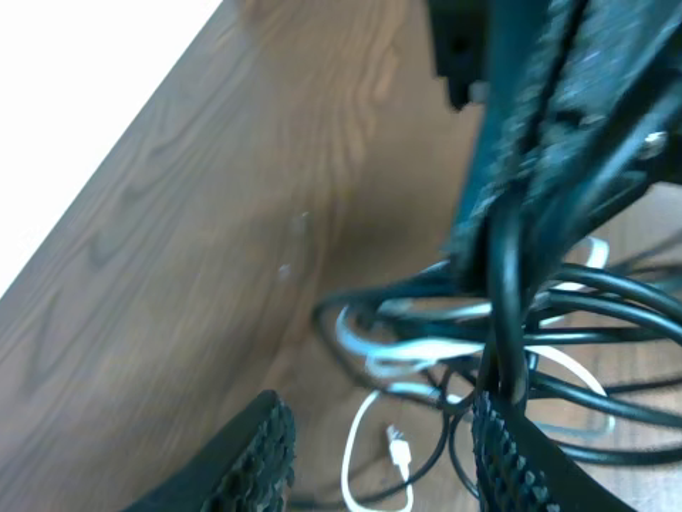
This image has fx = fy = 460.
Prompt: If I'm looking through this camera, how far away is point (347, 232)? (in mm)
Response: About 479 millimetres from the camera.

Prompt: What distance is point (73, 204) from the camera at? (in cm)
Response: Roughly 59.4 centimetres.

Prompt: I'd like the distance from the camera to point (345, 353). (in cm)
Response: Depth: 40.4 centimetres.

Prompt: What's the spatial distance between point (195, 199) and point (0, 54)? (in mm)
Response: Straight line: 236 millimetres.

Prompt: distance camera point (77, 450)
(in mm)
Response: Approximately 408 millimetres.

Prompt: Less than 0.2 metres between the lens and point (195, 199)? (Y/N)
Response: N.

